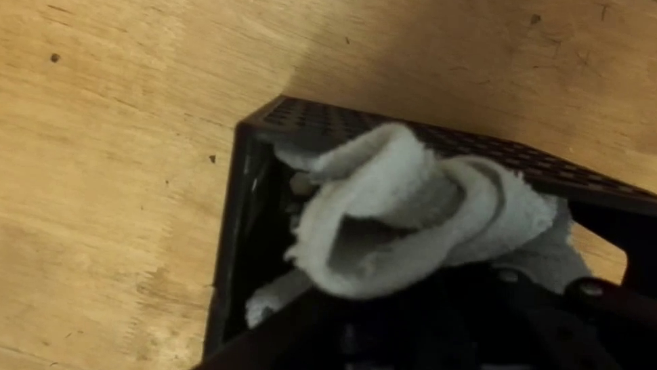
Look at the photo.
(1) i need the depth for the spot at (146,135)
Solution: It's roughly 26.8 centimeters from the lens.
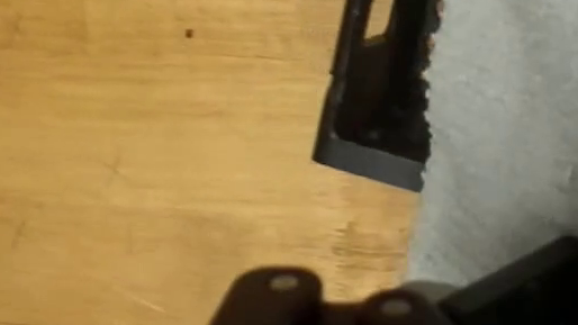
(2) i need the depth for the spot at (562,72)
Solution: It's roughly 13.7 centimeters from the lens.
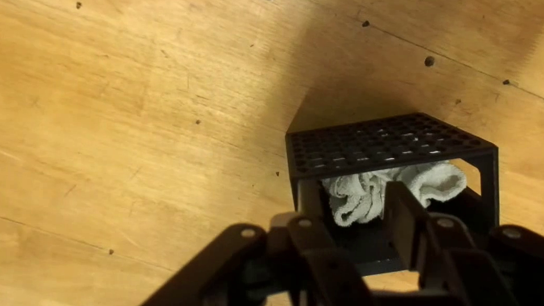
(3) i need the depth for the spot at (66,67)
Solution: It's roughly 36.0 centimeters from the lens.
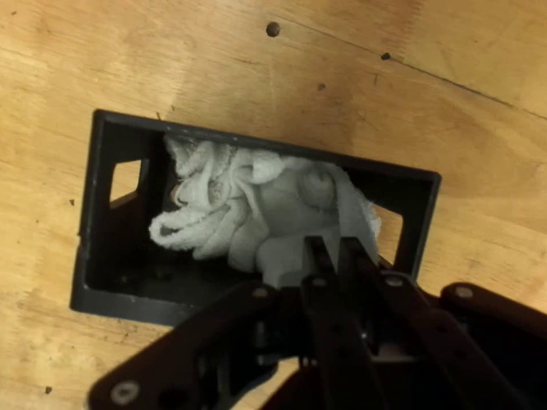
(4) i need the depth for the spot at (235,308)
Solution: It's roughly 11.2 centimeters from the lens.
